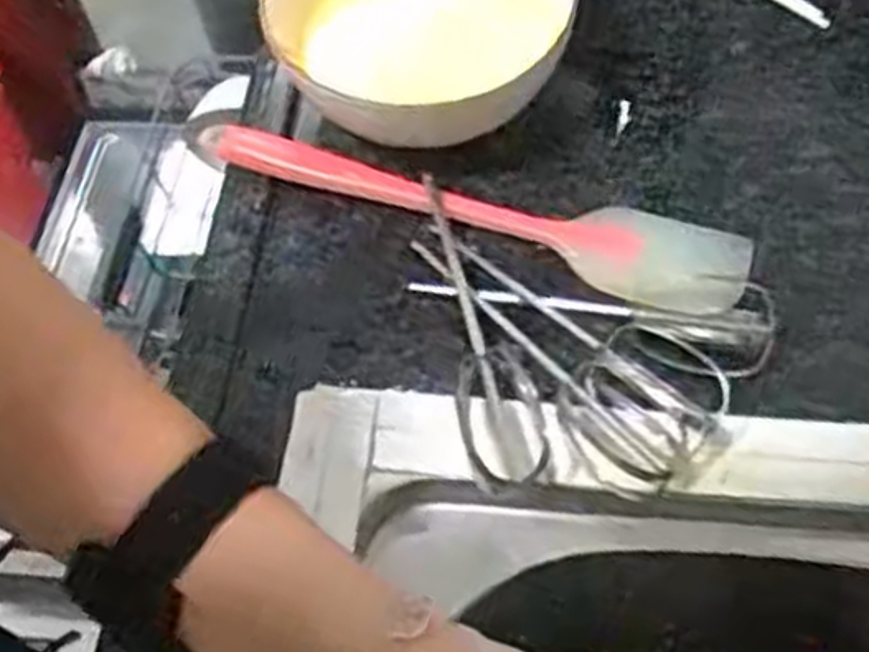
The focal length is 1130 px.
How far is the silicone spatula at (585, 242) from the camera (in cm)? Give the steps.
Edge pixels: (199, 148), (748, 285)
Actual size ≈ 27.5 cm
Size in pixels = √((748 − 199)² + (285 − 148)²) = 566 px
Distance from the camera = focal length × actual size ÷ size in pixels = 1130 × 27.5 ÷ 566 = 54.9 cm
